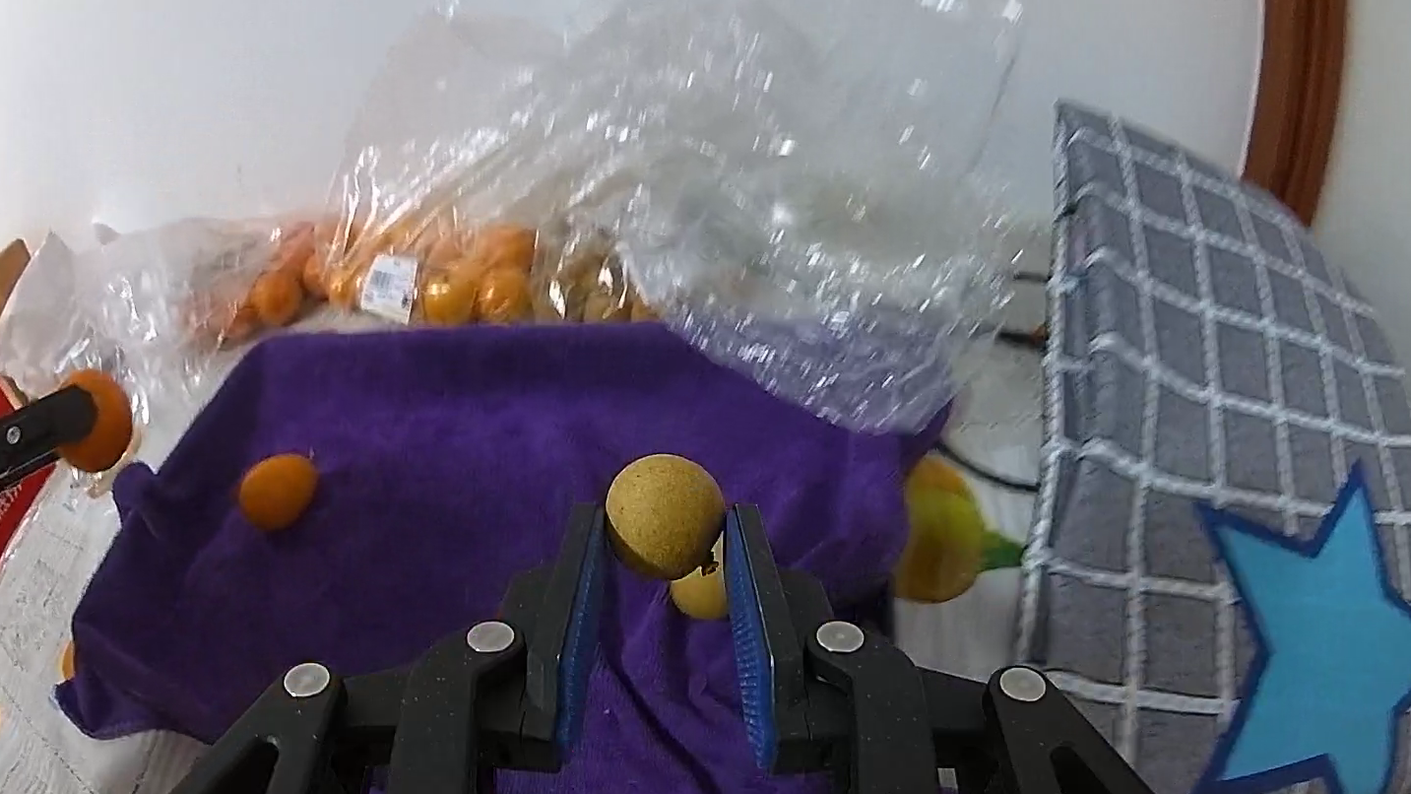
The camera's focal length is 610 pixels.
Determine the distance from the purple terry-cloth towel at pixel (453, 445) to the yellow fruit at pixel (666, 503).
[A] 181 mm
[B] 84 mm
[A]
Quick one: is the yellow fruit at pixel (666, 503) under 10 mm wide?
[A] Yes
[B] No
[B]
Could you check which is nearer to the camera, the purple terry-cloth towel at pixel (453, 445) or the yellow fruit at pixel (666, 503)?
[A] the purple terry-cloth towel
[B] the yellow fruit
[B]
